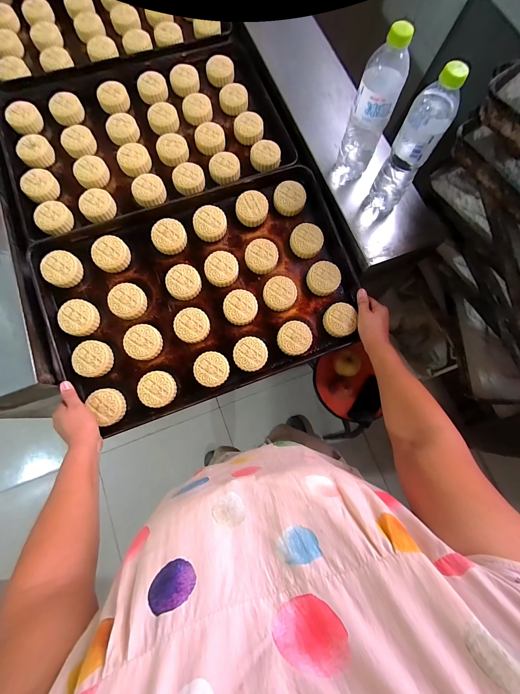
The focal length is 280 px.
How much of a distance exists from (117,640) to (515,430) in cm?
98.6

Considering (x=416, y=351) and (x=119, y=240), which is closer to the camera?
(x=119, y=240)

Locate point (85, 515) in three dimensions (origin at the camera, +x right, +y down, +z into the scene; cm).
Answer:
(-23.0, 22.3, 36.9)

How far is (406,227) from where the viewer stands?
1.870 ft

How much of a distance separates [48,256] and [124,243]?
5.54 inches

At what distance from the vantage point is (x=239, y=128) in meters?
0.637

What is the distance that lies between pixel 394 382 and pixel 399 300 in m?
0.598

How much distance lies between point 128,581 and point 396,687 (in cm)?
19.8

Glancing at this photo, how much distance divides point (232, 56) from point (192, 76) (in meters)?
0.129

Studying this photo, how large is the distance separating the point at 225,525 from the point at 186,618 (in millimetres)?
72

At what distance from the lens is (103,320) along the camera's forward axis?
56.2 centimetres

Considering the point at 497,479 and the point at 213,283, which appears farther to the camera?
the point at 497,479

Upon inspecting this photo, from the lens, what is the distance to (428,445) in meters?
0.317

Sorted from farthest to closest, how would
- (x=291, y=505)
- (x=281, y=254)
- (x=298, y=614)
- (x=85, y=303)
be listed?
(x=281, y=254), (x=85, y=303), (x=291, y=505), (x=298, y=614)

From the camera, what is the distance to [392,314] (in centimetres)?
95.9

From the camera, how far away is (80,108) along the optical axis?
648mm

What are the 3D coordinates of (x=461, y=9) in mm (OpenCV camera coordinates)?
(621, -1039, 862)

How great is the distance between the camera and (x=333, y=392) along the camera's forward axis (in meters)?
0.903

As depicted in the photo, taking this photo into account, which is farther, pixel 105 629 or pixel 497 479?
pixel 497 479

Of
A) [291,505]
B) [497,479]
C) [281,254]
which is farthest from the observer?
[497,479]

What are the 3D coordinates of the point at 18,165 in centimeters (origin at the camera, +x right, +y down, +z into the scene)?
(-51.8, -38.9, 60.0)

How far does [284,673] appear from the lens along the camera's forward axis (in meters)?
0.164

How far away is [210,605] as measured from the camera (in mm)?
198
